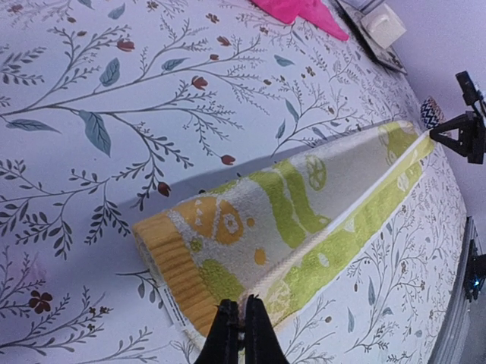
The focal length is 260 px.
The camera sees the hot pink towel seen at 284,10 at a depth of 309 millimetres.
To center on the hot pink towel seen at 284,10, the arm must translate right.
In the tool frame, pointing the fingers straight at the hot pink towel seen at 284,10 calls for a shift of 60 millimetres to the right and 167 millimetres up.
